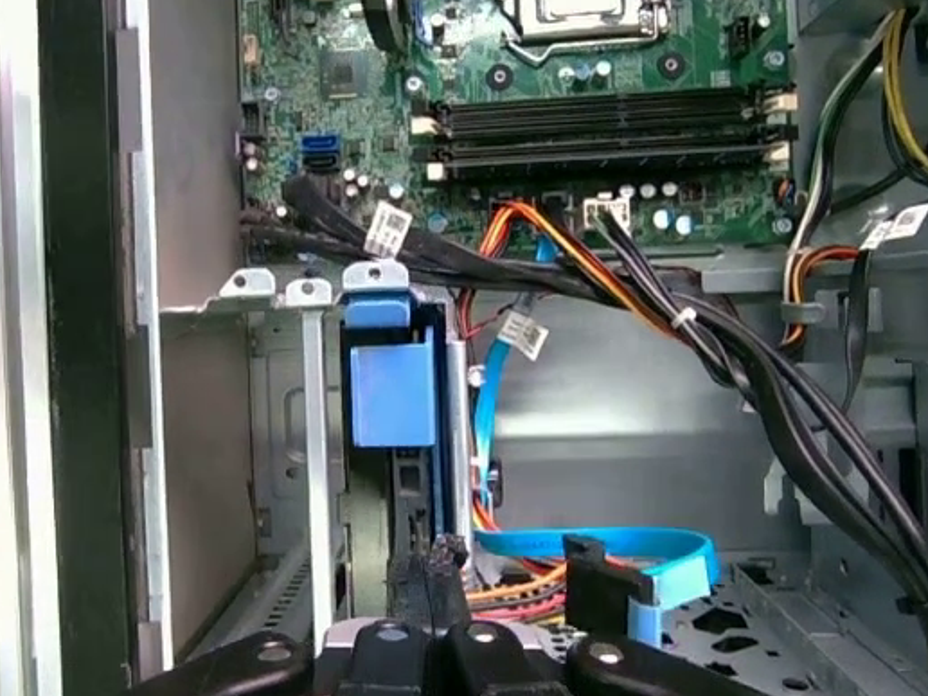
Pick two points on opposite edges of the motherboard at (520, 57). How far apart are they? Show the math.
Physical size ~ 24.4 cm
Endpoints: (240, 57), (788, 57)
Size in the image = 788 - 240 = 548 px
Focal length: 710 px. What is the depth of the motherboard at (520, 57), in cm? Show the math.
Distance from the camera = focal length * physical size / size in the image = 710 * 24.4 / 548 = 31.6 cm
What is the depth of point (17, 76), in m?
0.369
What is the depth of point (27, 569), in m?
0.368
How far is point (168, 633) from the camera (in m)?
0.183
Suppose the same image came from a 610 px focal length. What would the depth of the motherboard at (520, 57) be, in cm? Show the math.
Distance from the camera = focal length * physical size / size in the image = 610 * 24.4 / 548 = 27.2 cm
